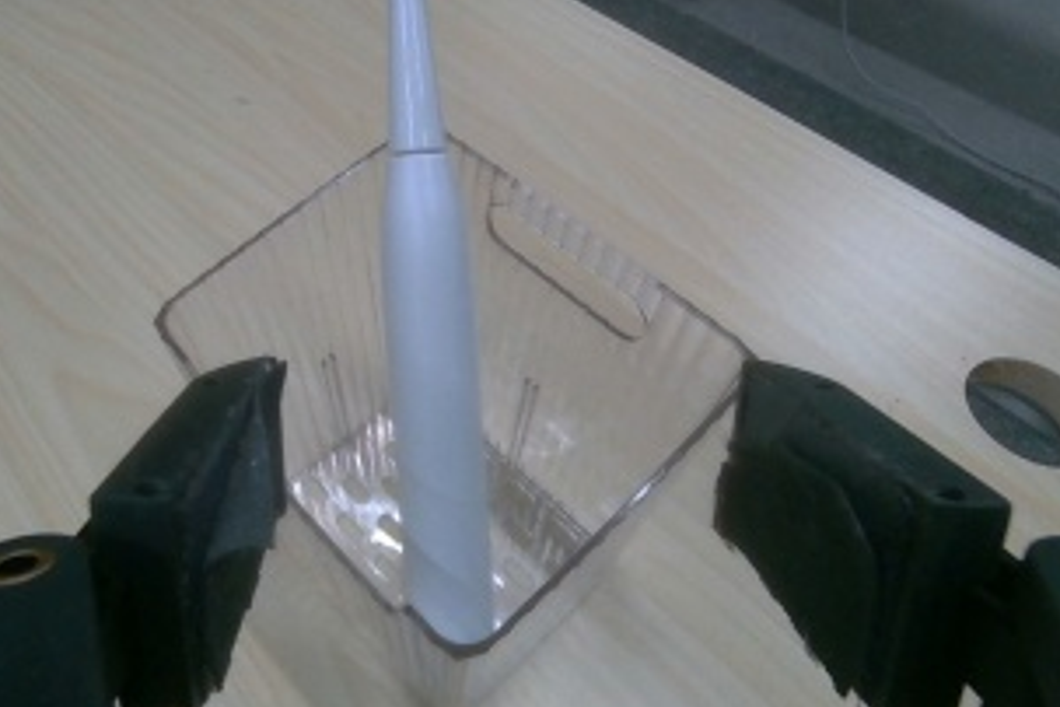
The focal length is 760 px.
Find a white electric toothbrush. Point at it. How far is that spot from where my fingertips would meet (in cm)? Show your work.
Where the fingertips would meet: at (496, 400), depth ≈ 11.2 cm
White electric toothbrush: at (432, 372), depth ≈ 19.6 cm
Ahead = object depth − fingertip depth = 19.6 − 11.2 = 8.4 cm
Right of the fingertips ≈ -1.0 cm
Down from the fingertips ≈ -0.2 cm
Distance = √(ahead² + right² + down²) = √(8.4² + (-1.0)² + (-0.2)²) = 8.5 cm
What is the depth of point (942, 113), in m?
1.330
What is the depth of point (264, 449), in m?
0.091
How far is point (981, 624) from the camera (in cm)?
6.8
